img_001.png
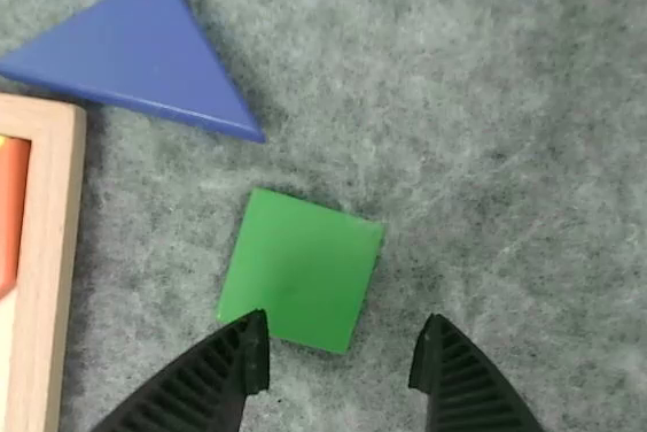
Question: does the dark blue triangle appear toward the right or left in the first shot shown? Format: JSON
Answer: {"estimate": "left"}

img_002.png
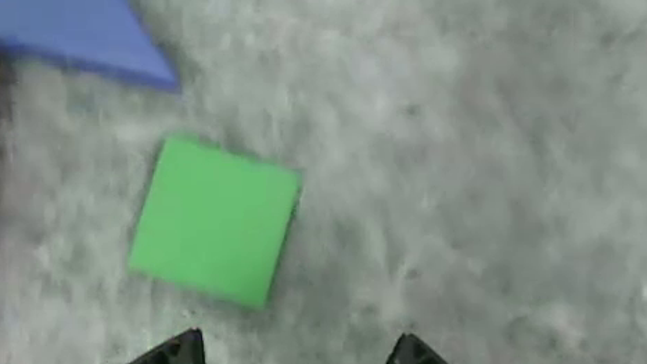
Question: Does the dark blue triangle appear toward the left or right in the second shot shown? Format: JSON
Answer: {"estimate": "left"}

